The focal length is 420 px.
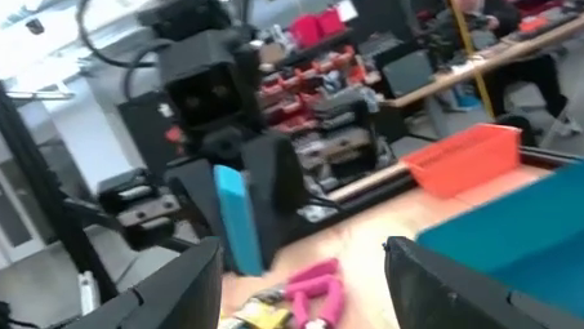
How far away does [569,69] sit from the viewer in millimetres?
3795

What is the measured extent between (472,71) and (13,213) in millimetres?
4553

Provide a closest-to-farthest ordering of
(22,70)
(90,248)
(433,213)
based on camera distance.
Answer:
(433,213)
(90,248)
(22,70)

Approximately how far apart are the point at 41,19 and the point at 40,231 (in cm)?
220.5

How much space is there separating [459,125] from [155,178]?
10.301ft

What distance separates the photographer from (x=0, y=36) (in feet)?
12.394

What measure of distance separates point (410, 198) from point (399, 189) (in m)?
0.037

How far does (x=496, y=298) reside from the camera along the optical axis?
0.236 feet

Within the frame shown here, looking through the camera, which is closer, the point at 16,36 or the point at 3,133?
the point at 3,133

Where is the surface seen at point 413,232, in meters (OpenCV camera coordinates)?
(0.165, 0.095, 0.585)

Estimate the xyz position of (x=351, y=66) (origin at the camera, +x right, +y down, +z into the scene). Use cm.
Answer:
(31.2, -52.3, 229.4)

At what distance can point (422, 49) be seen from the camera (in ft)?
7.378

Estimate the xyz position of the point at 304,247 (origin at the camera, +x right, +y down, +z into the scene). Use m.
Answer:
(0.020, 0.137, 0.694)

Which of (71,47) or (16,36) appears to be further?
(71,47)

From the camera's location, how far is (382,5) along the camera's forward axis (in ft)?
15.494

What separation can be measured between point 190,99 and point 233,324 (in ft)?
1.168

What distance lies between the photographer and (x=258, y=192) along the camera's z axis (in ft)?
0.752

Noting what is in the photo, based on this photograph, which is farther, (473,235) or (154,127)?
(154,127)

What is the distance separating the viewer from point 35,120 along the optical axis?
4.415 m

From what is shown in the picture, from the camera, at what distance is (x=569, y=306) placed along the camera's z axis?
34.8cm

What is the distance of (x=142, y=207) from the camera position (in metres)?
0.270

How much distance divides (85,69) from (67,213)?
441.1cm

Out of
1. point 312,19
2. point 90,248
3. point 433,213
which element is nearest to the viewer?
point 433,213
